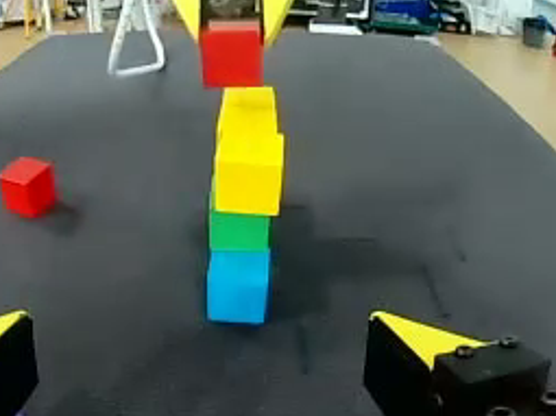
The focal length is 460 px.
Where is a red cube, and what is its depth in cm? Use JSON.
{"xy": [25, 184], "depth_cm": 29.8}
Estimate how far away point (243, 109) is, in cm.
24.6
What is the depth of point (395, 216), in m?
0.31
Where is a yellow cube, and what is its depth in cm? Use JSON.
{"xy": [249, 164], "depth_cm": 20.3}
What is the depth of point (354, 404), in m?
0.18
